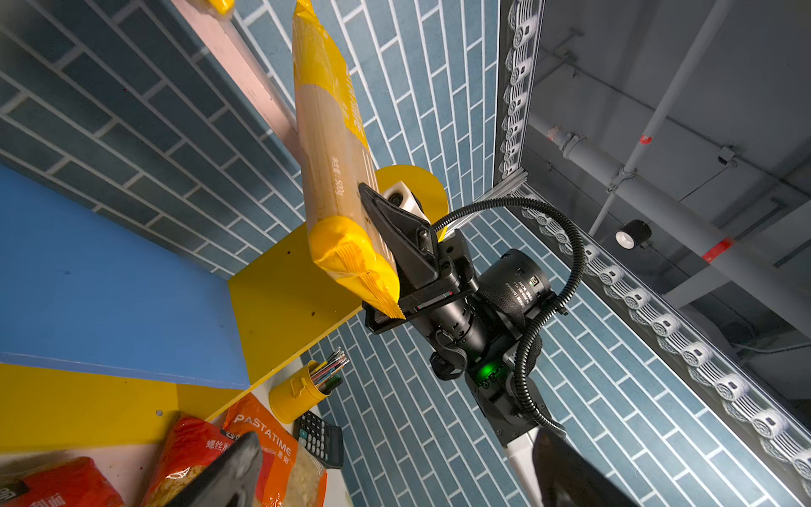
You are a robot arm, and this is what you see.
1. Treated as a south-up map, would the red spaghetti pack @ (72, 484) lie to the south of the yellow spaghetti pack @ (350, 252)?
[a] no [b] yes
a
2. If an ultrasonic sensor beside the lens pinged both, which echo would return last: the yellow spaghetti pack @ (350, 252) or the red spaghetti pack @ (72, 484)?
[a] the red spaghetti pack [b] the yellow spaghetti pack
a
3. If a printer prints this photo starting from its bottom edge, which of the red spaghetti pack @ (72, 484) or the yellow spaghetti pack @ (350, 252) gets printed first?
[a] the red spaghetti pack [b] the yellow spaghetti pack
a
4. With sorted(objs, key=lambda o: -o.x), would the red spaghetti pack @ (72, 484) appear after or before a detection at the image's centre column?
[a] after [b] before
a
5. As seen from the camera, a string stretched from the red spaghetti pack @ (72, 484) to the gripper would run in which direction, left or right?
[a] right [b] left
a
